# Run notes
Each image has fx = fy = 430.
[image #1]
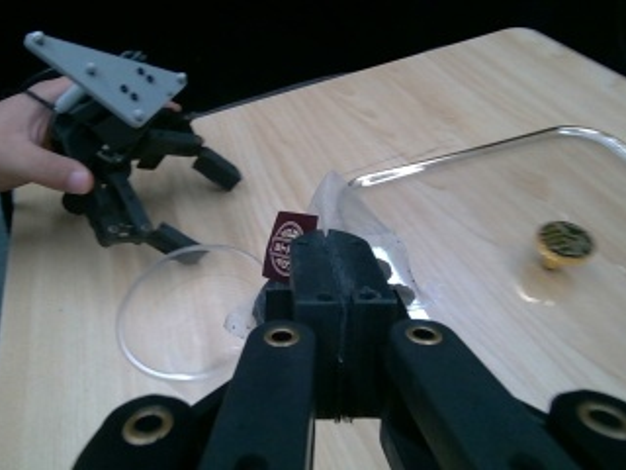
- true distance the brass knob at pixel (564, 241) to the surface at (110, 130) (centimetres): 30.0
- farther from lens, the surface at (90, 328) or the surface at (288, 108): surface at (288, 108)
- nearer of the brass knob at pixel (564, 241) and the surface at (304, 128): brass knob at pixel (564, 241)
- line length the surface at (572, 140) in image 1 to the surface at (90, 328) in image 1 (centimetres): 42.0
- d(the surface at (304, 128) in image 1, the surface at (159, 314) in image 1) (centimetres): 23.0
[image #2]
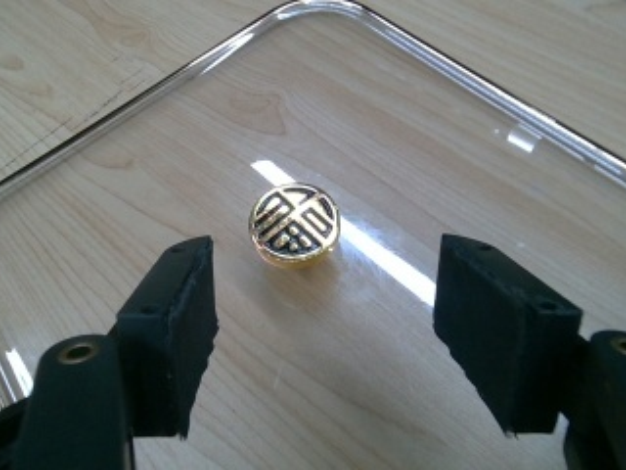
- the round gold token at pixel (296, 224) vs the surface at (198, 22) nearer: round gold token at pixel (296, 224)
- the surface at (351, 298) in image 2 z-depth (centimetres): 16.7
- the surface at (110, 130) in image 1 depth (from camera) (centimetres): 27.2
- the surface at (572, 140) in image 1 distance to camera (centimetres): 38.4
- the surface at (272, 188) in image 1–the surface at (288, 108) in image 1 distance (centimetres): 12.3
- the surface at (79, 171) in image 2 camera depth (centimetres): 20.5
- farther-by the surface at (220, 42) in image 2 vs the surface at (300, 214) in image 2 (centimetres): 9.1
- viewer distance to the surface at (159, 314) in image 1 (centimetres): 29.0
